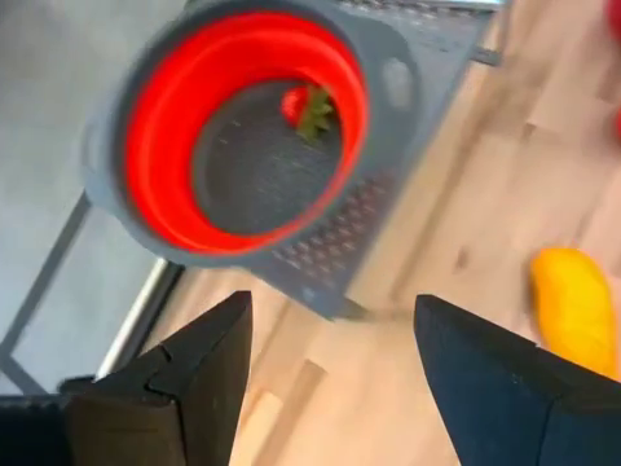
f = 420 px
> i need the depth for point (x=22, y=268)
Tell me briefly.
The estimated depth of point (x=22, y=268) from the camera is 174.2 cm.
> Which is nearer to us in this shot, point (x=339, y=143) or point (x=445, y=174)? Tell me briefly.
Between point (x=445, y=174) and point (x=339, y=143), the nearer to the camera turns out to be point (x=339, y=143).
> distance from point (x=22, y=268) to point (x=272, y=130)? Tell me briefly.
distance from point (x=22, y=268) to point (x=272, y=130) is roughly 185.6 cm
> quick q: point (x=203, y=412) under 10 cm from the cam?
Yep
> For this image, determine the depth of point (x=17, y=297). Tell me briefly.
Relative to the camera, point (x=17, y=297) sits at a depth of 171.7 cm.
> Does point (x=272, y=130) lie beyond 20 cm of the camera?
Yep
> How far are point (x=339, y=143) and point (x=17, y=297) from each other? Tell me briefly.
The Euclidean distance from point (x=339, y=143) to point (x=17, y=297) measures 191.4 cm.
